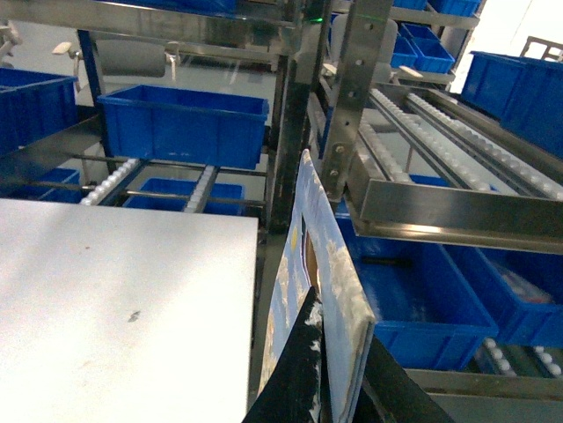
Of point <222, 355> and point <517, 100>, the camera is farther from point <517, 100>.
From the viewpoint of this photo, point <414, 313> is 1.08 m away.
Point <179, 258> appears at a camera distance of 0.59 m.
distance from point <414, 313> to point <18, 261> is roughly 0.99 m
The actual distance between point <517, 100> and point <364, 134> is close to 0.41 m.
